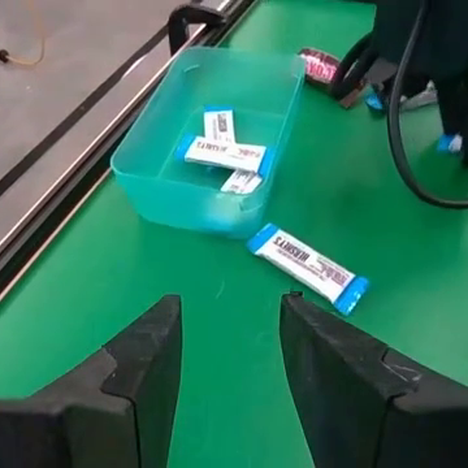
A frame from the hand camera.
What is the two-direction offset between the gripper axis and the teal container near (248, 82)? A rough figure will do.
45 mm right / 58 mm up

Tell me the along-axis distance from the gripper's tips to the teal container. A rough figure will do.
359 mm

